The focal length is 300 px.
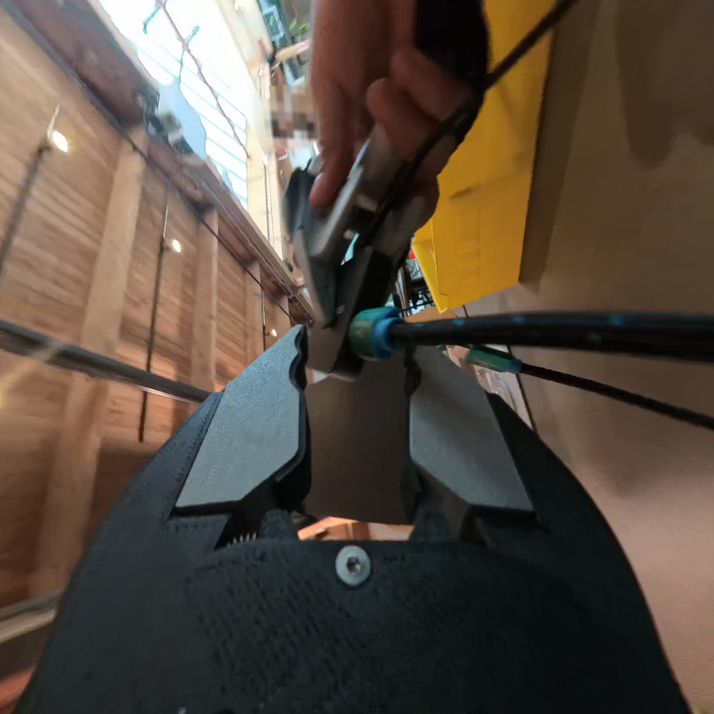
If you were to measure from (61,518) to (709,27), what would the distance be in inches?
118.48

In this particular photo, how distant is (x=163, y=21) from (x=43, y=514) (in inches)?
252.85

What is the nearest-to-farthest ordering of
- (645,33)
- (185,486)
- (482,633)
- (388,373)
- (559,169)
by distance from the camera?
(482,633) → (185,486) → (645,33) → (559,169) → (388,373)

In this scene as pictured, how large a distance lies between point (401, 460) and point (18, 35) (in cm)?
461.6

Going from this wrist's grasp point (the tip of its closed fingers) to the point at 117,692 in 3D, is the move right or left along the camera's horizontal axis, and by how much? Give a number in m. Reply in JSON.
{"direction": "left", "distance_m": 0.030}

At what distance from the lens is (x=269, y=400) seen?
90mm

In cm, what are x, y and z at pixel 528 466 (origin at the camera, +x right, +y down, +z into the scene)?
(4.1, 2.6, 7.1)

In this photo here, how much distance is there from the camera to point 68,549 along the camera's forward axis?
6.120ft

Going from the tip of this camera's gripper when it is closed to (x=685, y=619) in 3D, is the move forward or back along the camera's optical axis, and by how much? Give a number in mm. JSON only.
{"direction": "forward", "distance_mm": 78}

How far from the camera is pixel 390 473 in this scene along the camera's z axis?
514 mm

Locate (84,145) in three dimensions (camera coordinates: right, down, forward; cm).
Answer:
(-267.0, -207.2, 293.6)

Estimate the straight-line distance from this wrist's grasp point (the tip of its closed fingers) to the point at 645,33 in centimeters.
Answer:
22.1

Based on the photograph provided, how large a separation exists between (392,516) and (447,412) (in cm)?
49.2

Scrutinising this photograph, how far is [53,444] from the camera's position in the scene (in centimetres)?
213.0

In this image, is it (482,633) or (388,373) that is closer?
(482,633)

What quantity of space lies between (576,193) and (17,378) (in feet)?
10.029

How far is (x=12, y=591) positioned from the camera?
69.75 inches

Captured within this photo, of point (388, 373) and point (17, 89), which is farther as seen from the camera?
point (17, 89)

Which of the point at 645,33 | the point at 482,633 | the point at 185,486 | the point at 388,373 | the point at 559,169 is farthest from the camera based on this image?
the point at 388,373

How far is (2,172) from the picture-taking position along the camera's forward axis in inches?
87.06

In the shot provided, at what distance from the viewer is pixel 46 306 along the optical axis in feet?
7.542

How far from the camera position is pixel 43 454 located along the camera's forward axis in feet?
6.761

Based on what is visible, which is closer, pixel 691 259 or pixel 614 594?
pixel 614 594

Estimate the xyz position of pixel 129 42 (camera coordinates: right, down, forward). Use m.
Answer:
(-2.293, -3.179, 3.026)

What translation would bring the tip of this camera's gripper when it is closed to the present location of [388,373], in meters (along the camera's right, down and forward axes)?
(0.056, 0.044, 0.381)

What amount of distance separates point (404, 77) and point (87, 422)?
2.895m

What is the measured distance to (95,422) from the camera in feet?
7.123
